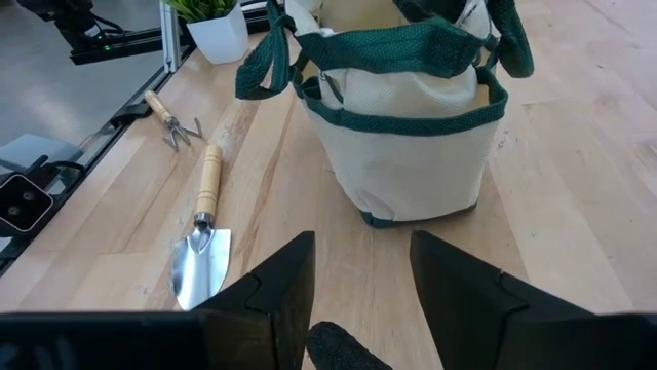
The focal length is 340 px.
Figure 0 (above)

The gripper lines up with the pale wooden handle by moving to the left.
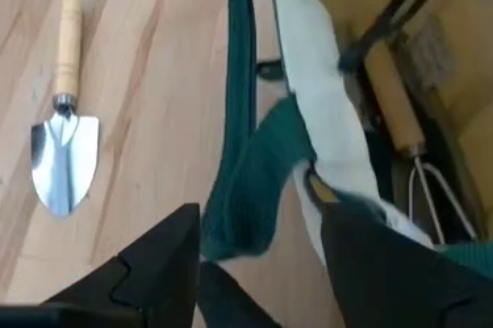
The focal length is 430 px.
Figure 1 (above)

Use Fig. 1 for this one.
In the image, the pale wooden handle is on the left.
